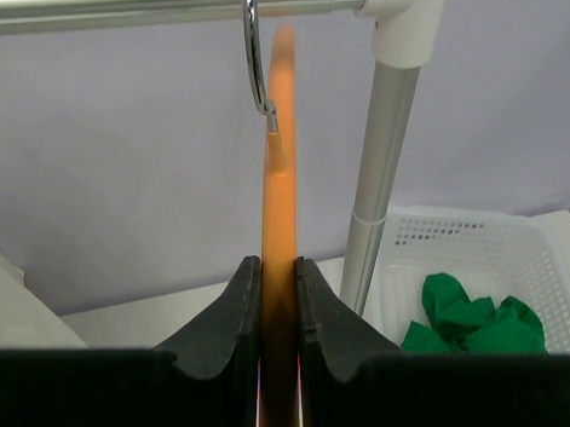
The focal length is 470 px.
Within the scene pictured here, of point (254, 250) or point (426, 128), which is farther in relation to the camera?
point (254, 250)

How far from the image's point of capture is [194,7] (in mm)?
160

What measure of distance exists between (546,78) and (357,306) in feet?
1.32

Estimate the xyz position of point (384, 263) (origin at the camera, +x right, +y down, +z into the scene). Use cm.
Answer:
(15.3, 7.6, 72.7)

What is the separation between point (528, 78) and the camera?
0.56 metres

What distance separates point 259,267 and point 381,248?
1.959ft

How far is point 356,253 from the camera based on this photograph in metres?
0.31

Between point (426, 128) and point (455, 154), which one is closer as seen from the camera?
point (426, 128)

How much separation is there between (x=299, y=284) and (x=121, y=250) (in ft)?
1.71

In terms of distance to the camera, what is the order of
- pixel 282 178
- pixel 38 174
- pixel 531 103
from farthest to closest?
pixel 531 103
pixel 38 174
pixel 282 178

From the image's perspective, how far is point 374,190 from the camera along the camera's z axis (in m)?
0.26

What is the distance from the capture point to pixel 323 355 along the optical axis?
0.245ft

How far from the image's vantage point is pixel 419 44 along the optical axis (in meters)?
0.19

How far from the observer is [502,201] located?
0.76 metres

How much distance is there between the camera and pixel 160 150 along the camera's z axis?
48.9cm

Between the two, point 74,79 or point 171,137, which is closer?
point 74,79

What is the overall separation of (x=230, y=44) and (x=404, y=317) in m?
0.46

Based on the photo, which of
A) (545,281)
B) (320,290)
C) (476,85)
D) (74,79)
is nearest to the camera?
(320,290)

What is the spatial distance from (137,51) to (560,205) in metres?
0.76

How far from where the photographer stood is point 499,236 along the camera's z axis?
69.6cm

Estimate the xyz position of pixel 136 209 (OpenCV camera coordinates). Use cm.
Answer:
(-17.2, -0.4, 54.8)

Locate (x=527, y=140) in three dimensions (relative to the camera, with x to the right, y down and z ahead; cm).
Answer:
(33.9, -10.2, 65.2)

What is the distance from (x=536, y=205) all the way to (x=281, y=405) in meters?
0.81
